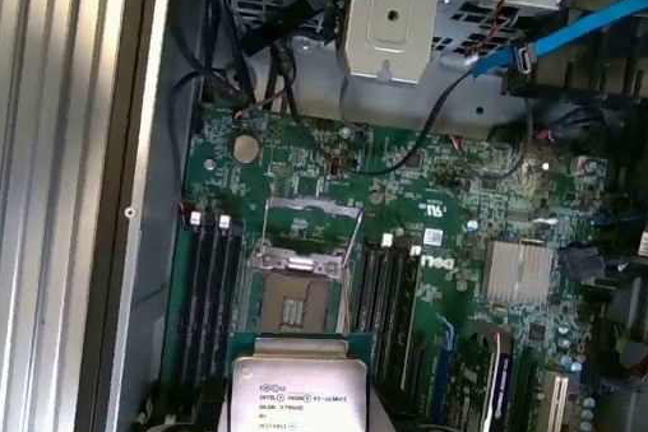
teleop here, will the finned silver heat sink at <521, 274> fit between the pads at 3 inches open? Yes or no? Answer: yes
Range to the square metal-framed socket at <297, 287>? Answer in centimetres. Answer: 36.6 centimetres
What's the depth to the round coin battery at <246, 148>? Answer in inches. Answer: 14.3 inches
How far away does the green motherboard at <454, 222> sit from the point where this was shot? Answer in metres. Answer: 0.368 metres
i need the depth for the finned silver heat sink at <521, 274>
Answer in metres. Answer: 0.358 metres
